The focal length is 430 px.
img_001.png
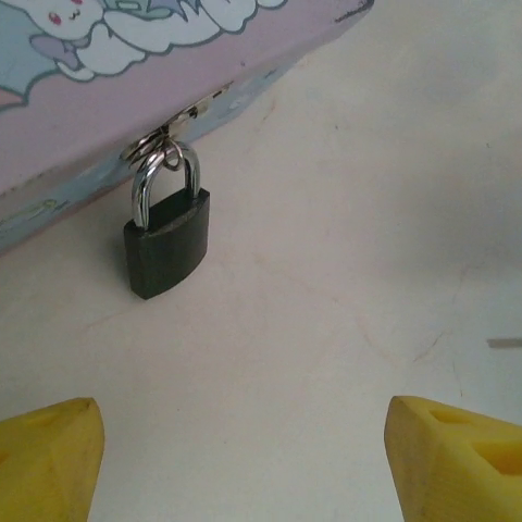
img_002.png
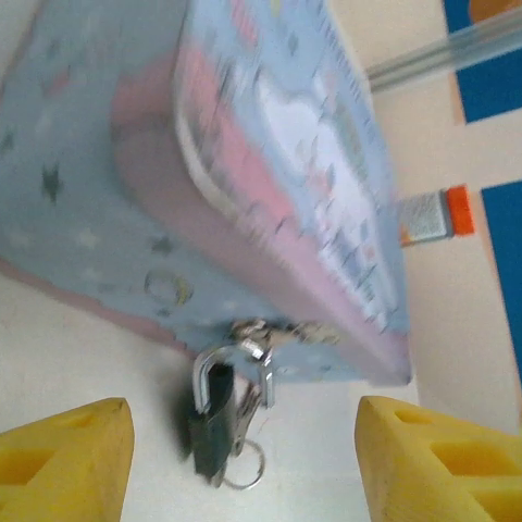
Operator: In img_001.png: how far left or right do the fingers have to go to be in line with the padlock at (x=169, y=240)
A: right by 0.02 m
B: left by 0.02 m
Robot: B
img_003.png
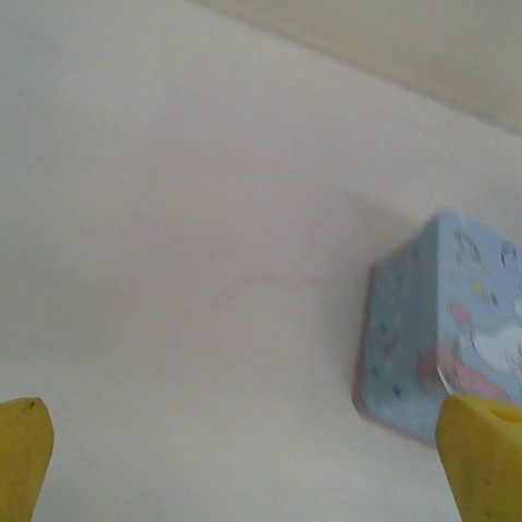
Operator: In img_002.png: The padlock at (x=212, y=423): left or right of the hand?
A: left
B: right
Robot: A
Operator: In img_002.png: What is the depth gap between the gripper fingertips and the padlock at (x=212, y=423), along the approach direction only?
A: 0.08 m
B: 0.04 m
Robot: B
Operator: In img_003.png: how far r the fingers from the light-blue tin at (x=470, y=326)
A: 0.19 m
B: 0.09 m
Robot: A
